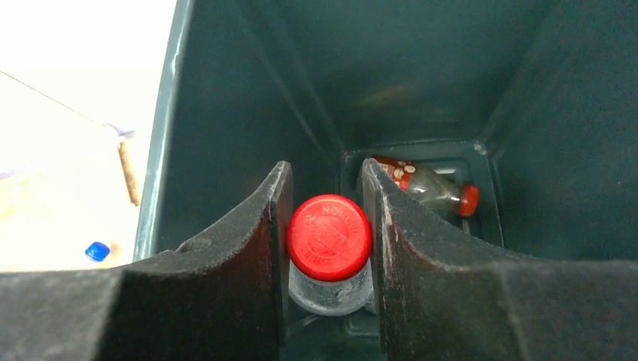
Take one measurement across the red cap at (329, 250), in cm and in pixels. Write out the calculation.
Actual span ≈ 3.2 cm
Edge pixels: (329, 194), (329, 281)
Apparent span = 281 - 194 = 87 px
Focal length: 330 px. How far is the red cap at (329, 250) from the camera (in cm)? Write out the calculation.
Depth = focal length * actual span / apparent span = 330 * 3.2 / 87 = 12.1 cm
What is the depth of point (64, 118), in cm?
41.5
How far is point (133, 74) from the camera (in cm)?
39.3
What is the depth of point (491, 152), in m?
0.320
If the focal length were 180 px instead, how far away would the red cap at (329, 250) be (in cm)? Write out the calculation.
Depth = focal length * actual span / apparent span = 180 * 3.2 / 87 = 6.6 cm
